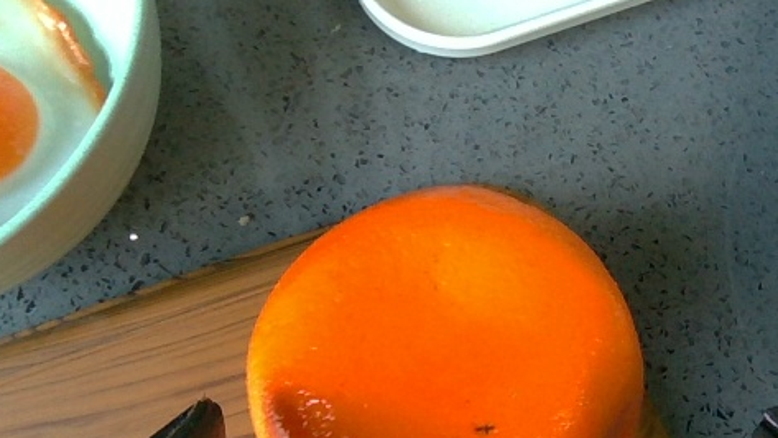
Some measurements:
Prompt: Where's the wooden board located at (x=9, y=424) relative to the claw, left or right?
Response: left

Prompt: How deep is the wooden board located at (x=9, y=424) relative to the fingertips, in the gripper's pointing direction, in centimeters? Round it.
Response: 4

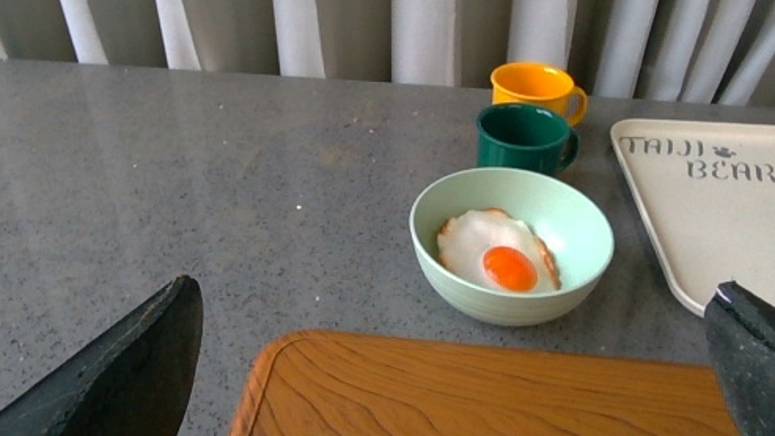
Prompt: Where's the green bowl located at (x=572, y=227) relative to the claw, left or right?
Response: right

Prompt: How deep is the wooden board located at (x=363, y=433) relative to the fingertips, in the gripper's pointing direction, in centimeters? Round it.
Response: 13

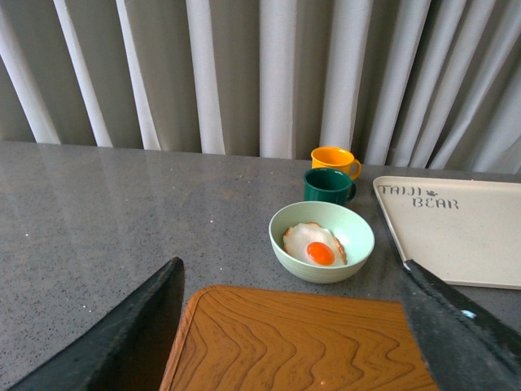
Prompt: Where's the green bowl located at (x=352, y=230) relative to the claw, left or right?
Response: right

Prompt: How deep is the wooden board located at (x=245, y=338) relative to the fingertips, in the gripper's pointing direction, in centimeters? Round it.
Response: 13

